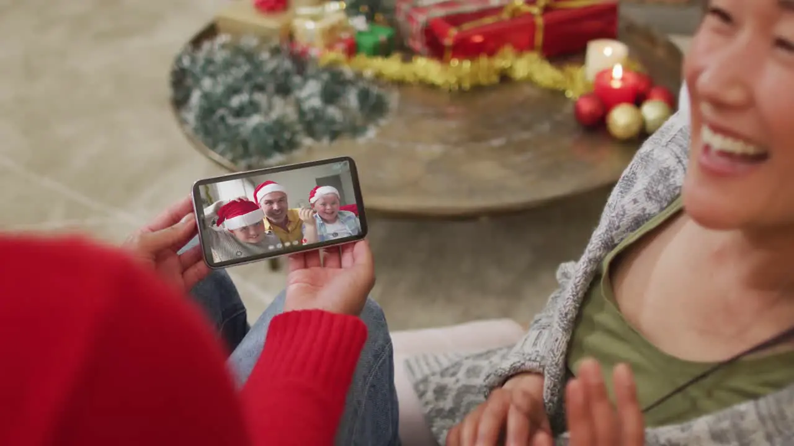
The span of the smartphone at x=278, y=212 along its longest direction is 16 cm.
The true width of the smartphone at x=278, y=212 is 9 cm.
